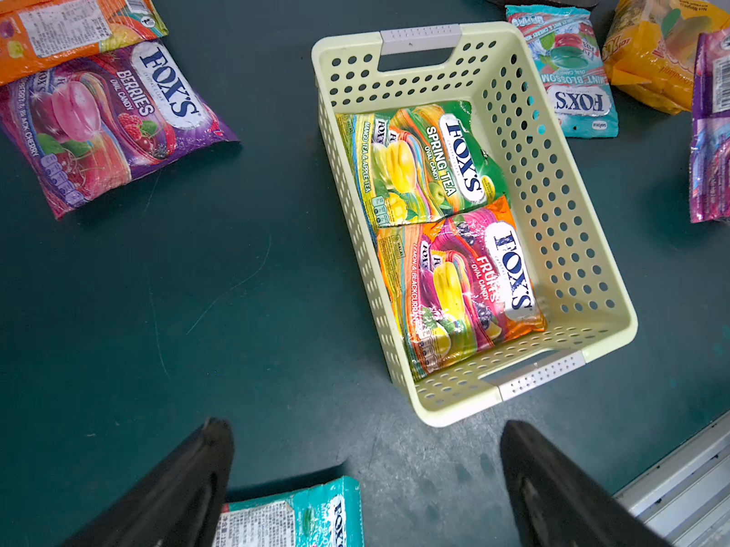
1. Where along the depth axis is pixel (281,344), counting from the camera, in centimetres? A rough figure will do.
28cm.
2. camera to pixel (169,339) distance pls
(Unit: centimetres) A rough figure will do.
26cm.
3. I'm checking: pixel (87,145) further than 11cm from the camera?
Yes.
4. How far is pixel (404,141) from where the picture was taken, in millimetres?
314mm.
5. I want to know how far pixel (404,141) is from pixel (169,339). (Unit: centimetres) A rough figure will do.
28cm.
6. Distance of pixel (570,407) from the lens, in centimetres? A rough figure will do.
32cm.
